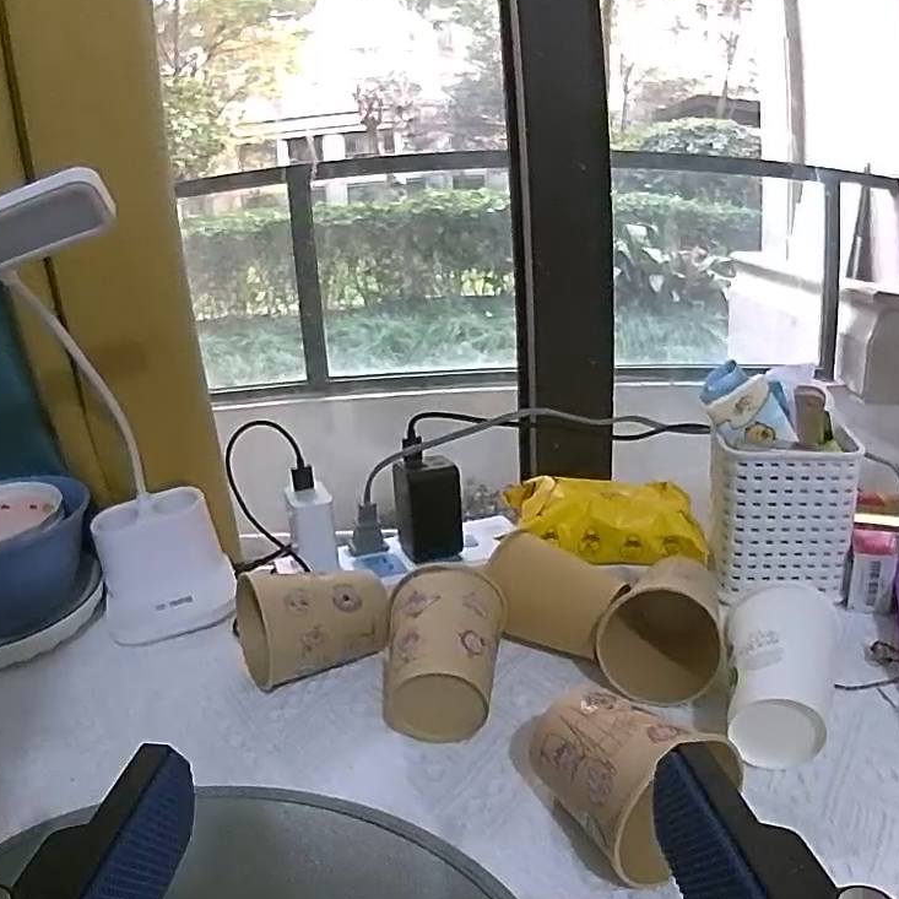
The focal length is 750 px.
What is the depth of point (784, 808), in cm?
31.2
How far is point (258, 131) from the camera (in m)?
1.594
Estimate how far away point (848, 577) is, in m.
0.451
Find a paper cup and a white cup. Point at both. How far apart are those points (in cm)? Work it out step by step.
Paper cup: at (449, 617), depth ~ 39.1 cm
White cup: at (776, 628), depth ~ 34.6 cm
Gap in the image plane ~ 16.3 cm
Depth gap = 39.1 - 34.6 = 4.5 cm
Total distance = sqrt(gap in the image plane**2 + depth gap**2) = sqrt(16.3**2 + 4.5**2) = 16.9 cm
